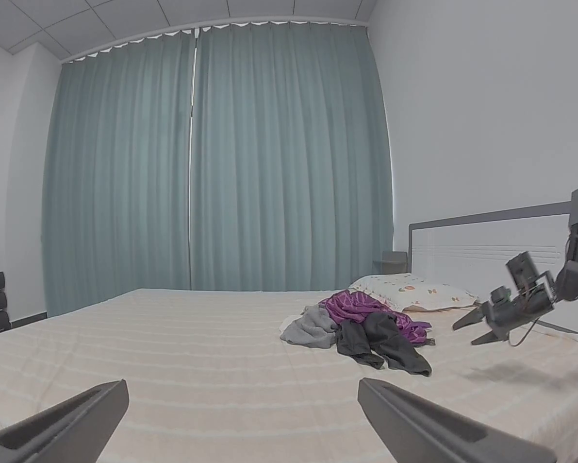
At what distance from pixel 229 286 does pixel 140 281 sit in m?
0.80

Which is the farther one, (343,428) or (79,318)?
(79,318)

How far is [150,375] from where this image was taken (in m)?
0.46

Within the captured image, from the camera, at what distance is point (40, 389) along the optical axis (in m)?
0.29

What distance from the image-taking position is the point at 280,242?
2004 mm

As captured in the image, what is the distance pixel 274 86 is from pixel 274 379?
88.45 inches

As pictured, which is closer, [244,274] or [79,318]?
[79,318]

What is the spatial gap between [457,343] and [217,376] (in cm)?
72.0

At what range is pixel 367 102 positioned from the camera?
2.14m

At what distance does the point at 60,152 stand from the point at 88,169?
0.46 metres

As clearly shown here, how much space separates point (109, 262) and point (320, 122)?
7.220ft

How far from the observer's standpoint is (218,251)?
6.415 ft

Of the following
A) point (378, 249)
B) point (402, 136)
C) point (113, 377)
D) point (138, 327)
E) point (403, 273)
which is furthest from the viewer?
point (378, 249)

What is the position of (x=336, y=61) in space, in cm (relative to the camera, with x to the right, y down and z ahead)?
(47.9, -157.0, 215.2)

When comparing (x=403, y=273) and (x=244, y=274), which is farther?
(x=244, y=274)

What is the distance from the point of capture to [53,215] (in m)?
1.81

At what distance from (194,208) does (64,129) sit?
1727 mm

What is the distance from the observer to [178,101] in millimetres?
1996

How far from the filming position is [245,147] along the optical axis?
2024mm

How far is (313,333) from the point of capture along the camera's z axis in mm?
720

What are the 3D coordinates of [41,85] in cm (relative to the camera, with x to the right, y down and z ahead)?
(-243.7, -164.0, 164.3)

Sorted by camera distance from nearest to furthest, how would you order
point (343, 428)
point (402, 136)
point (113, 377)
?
point (343, 428)
point (113, 377)
point (402, 136)

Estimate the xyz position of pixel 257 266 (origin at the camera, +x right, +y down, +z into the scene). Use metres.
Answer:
(-0.247, 0.276, 1.977)
